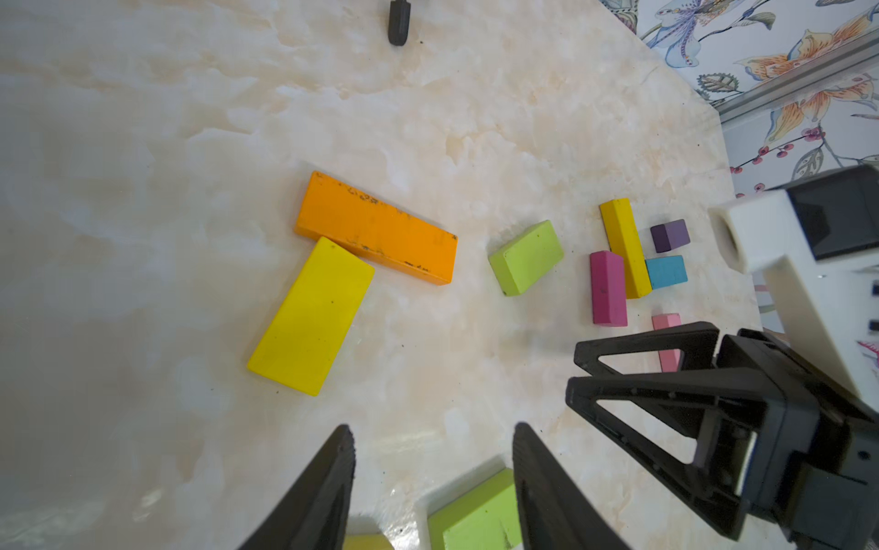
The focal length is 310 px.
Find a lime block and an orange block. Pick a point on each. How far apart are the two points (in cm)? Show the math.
Lime block: at (525, 257), depth ≈ 21.4 cm
Orange block: at (376, 228), depth ≈ 15.8 cm
Offset in the image plane ≈ 9.4 cm
Depth offset = 21.4 - 15.8 = 5.6 cm
Distance = √(offset in the image plane² + depth offset²) = √(9.4² + 5.6²) = 10.9 cm
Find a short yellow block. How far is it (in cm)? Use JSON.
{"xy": [311, 316], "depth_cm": 13.4}
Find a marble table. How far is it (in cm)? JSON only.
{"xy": [143, 143], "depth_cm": 12.5}
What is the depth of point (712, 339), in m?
0.174
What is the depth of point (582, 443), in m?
0.236
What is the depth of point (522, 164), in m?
0.253
